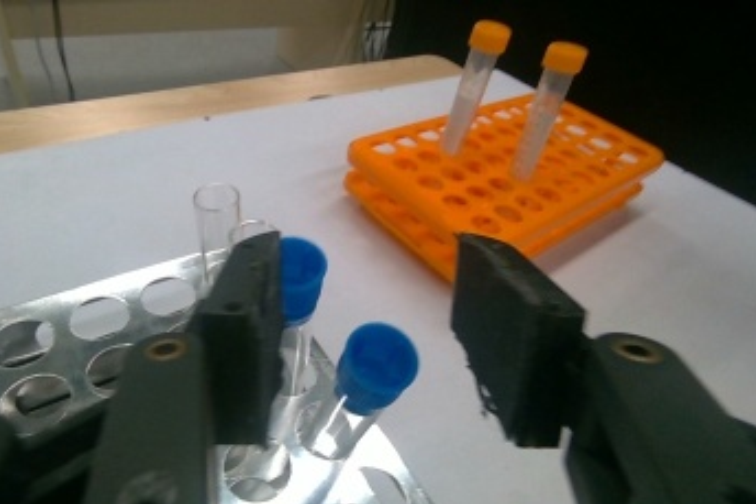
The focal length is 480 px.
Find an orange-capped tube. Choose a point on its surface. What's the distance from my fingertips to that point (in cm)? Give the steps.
Where the fingertips would meet: at (362, 272), depth ≈ 11.2 cm
Orange-capped tube: at (565, 56), depth ≈ 26.4 cm
Forward = object depth − fingertip depth = 26.4 − 11.2 = 15.2 cm
Right of the fingertips ≈ 12.7 cm
Down from the fingertips ≈ -11.8 cm
Straight-line distance = √(forward² + right² + down²) = √(15.2² + 12.7² + (-11.8)²) = 23.1 cm
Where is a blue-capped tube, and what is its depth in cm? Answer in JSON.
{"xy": [376, 366], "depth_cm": 10.5}
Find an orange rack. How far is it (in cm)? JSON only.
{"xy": [436, 194], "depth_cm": 28.7}
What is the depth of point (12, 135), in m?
0.386
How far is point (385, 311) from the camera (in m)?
0.279
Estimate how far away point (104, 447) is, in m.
0.055
